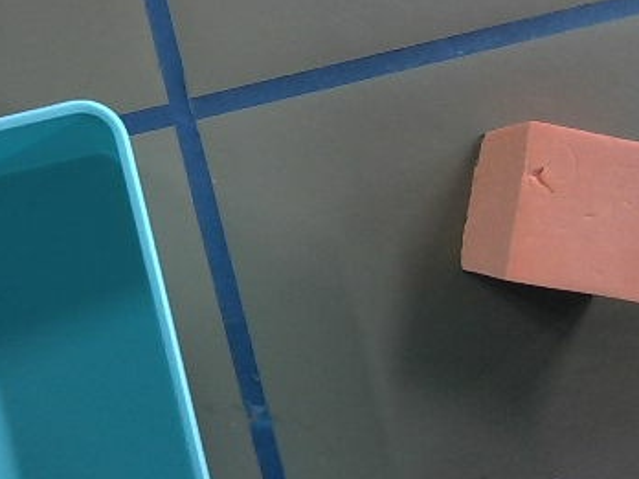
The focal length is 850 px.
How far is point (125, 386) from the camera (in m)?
0.37
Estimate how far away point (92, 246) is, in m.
0.37
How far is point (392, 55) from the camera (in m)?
0.38
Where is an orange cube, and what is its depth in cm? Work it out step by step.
Position in the image: (571, 208)
Endpoints: (562, 289), (589, 132)
Size in the image = sqrt((589 - 562)**2 + (289 - 132)**2) = 159 px
Physical size ~ 6.0 cm
Distance = focal length * physical size / size in the image = 850 * 6.0 / 159 = 32.1 cm
